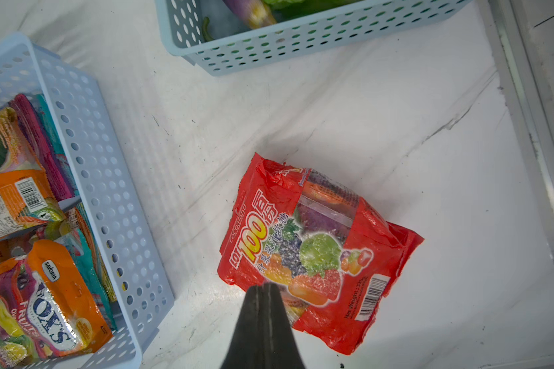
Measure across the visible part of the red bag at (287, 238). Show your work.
True size ≈ 16.0 cm
Edges: (234, 205), (382, 296)
Apparent size = sqrt((382 - 234)^2 + (296 - 205)^2) = 174 px
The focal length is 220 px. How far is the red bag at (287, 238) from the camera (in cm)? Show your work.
Distance from the camera = focal length * true size / apparent size = 220 * 16.0 / 174 = 20.2 cm
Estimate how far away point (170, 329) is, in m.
0.301
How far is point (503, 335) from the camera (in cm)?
23.9
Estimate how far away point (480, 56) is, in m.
0.232
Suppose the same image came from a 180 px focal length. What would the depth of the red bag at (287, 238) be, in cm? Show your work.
Distance from the camera = focal length * true size / apparent size = 180 * 16.0 / 174 = 16.6 cm
